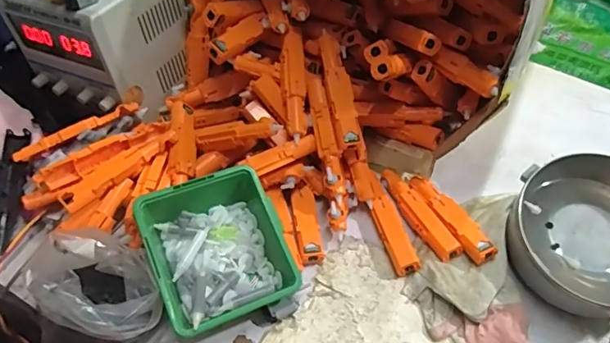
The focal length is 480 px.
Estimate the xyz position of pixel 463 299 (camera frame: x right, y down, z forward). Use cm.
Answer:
(14.0, 11.3, 41.6)

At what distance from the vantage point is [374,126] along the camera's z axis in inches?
20.18

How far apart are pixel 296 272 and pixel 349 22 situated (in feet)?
0.868

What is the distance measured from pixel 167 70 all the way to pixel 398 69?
9.69 inches

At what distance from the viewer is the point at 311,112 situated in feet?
1.566

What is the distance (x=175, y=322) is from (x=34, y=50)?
1.049 ft

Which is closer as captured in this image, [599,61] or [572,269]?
[572,269]

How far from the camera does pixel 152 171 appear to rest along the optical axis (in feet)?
1.508

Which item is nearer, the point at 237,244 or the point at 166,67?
the point at 237,244

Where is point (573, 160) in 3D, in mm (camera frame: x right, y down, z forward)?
(253, -10, 441)

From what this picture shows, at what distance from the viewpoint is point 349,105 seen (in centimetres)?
46.9

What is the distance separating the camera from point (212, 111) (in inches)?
21.02

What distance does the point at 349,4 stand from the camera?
503 mm

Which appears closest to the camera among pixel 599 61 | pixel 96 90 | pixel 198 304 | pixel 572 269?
pixel 198 304

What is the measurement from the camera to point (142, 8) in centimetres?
46.6

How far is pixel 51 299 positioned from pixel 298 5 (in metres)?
0.340

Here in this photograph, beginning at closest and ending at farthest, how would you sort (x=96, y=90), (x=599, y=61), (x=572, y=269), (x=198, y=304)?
(x=198, y=304) → (x=572, y=269) → (x=96, y=90) → (x=599, y=61)

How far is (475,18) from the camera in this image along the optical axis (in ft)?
1.473

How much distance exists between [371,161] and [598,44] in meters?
0.413

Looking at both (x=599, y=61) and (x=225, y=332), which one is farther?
(x=599, y=61)

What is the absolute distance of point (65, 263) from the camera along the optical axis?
1.276 ft

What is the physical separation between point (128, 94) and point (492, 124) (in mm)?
417

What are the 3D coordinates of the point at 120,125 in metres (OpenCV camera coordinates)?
(-0.180, -0.044, 0.481)
